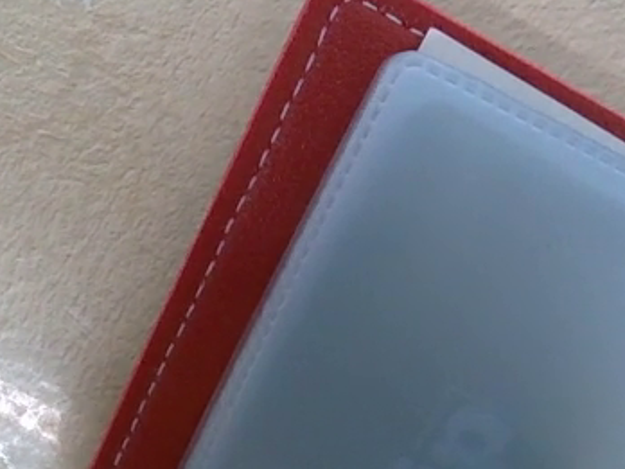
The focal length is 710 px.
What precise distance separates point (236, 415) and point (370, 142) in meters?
0.037

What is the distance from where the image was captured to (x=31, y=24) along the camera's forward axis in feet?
0.297

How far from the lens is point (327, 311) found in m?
0.085

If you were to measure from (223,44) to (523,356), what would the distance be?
0.173 ft

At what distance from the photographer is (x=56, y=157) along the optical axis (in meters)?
0.092

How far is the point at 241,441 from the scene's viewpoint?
0.088m

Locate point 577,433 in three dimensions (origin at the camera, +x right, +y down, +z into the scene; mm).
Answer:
(33, 25, 84)

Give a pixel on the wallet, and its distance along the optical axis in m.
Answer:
(245, 221), 0.088 m

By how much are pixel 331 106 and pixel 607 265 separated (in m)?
0.037

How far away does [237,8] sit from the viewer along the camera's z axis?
0.089 m

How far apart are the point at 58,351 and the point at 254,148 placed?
38mm

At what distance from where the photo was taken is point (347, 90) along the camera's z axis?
0.084 m

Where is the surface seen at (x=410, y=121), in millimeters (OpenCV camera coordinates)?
(11, -13, 81)

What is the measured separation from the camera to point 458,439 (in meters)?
0.085

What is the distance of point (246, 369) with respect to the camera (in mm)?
88
